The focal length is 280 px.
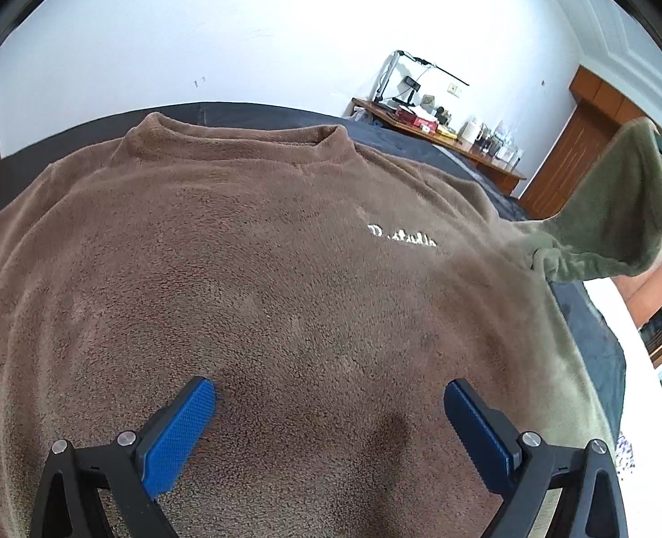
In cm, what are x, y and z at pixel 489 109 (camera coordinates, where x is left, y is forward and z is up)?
(-150.1, 202.4, 156.7)

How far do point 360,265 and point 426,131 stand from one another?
5.542 ft

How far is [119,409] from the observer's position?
0.086 m

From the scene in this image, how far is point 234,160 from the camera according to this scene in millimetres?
256

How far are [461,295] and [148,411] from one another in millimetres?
231

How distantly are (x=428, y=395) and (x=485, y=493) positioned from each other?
7.6 cm

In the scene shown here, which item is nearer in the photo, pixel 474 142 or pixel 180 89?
pixel 180 89

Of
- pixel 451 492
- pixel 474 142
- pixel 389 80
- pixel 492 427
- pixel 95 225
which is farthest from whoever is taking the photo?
pixel 474 142

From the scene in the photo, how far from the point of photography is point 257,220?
7.96 inches

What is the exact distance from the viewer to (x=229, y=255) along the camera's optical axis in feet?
0.560

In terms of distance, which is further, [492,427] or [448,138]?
[448,138]

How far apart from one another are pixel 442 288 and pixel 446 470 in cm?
13.9

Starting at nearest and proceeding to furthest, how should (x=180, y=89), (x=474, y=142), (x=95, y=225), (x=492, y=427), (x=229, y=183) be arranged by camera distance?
(x=492, y=427), (x=95, y=225), (x=229, y=183), (x=180, y=89), (x=474, y=142)

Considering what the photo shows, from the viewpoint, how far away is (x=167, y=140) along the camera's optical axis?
232mm

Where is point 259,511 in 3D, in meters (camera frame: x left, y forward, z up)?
(0.029, 0.079, -0.098)

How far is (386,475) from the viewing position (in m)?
0.104

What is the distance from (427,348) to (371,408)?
0.059 m

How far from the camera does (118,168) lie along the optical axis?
204 millimetres

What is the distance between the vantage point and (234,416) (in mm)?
106

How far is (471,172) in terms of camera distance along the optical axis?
0.579 metres

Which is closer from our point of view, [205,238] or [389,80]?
[205,238]

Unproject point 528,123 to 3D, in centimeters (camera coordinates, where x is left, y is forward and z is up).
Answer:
(-230.0, 232.8, 177.8)

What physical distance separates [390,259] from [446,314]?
61 millimetres
